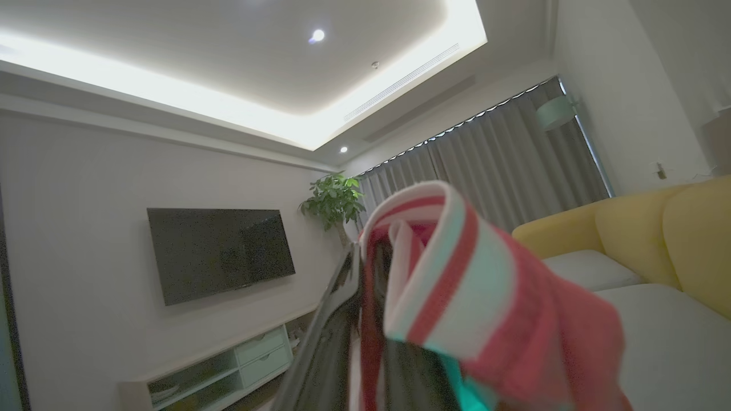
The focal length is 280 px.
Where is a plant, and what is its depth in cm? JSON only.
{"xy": [333, 204], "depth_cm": 347.9}
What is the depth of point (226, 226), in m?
2.458
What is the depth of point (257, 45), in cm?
211.6
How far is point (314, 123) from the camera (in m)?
3.309
